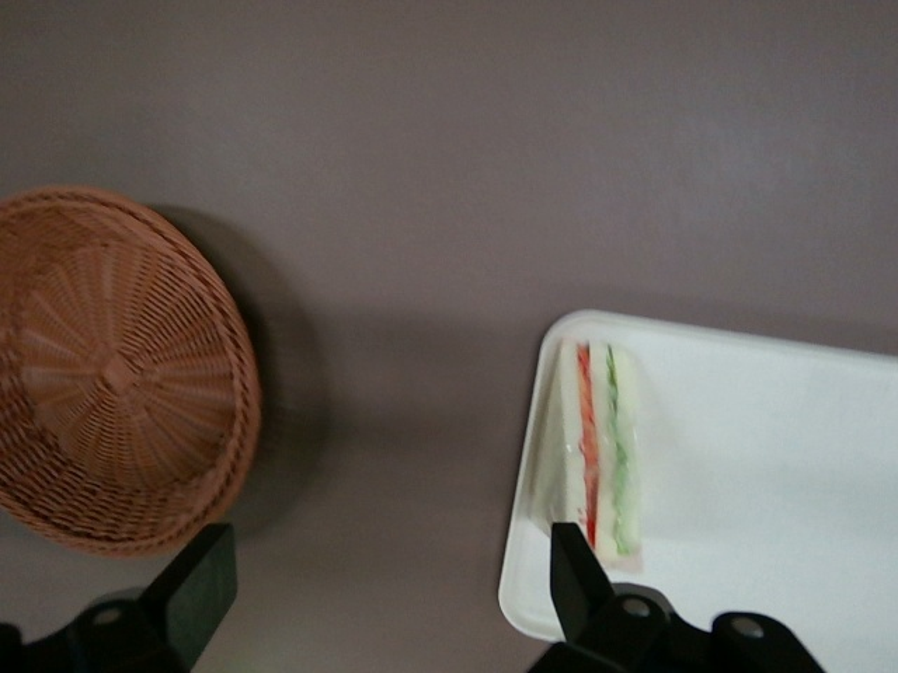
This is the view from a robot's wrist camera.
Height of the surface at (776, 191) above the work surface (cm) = 0.0
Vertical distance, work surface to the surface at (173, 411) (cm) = 1.8
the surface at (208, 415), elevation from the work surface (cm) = 1.8
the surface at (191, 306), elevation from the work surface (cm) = 1.6
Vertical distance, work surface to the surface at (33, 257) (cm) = 2.3
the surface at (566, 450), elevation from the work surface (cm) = 2.4
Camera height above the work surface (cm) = 39.6
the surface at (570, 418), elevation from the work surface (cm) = 1.7
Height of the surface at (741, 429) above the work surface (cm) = 0.0
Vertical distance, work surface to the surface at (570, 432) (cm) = 2.0
